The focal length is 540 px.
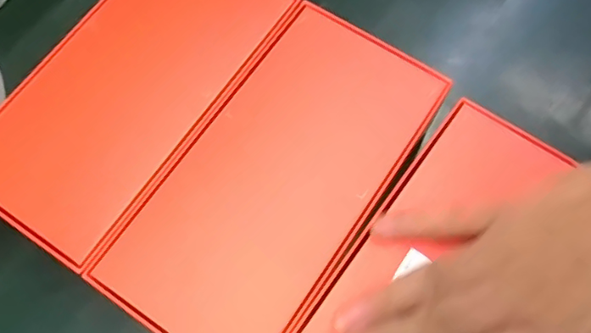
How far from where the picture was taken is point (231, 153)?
286mm

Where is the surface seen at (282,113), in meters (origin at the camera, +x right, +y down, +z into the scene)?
(-0.007, -0.028, 0.289)

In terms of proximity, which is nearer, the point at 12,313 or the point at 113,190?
the point at 113,190

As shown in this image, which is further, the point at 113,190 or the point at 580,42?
the point at 580,42

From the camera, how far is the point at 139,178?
27.2 centimetres

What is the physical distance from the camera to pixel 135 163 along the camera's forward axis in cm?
27.6

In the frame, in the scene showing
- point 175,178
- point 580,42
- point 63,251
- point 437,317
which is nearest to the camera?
point 437,317

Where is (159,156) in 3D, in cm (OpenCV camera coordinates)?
(-7.0, -0.5, 27.8)

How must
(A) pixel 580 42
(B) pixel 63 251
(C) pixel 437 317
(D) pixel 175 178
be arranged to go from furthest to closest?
(A) pixel 580 42, (D) pixel 175 178, (B) pixel 63 251, (C) pixel 437 317

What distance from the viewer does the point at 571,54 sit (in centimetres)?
37.1

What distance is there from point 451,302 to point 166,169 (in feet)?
0.484

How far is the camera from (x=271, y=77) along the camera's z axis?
28.9 cm

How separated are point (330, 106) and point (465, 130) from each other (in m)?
0.068

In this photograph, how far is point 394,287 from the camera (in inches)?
8.91

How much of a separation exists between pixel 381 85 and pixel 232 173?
0.294ft

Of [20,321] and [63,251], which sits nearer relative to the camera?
[63,251]

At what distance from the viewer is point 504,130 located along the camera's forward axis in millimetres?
267

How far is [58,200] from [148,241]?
48mm

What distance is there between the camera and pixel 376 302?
0.735ft

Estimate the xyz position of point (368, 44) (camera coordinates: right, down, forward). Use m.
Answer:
(0.038, -0.063, 0.287)

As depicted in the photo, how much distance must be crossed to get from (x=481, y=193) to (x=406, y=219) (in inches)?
1.39

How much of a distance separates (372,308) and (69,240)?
0.141 m

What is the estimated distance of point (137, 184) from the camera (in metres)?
0.271
